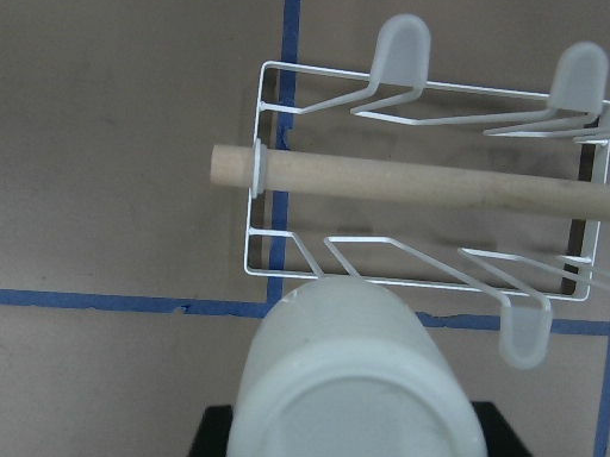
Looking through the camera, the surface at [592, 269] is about 37.3 centimeters away.
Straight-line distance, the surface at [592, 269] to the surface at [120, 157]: 31.8 centimeters.
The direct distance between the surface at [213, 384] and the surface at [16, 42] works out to 24.6 centimeters.
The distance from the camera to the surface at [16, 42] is 33.4 centimeters.
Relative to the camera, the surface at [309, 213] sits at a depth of 35.6 centimeters.
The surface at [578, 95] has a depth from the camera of 20.1 centimeters.
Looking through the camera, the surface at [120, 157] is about 34.5 centimeters away.
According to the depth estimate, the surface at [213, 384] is 36.5 centimeters from the camera.
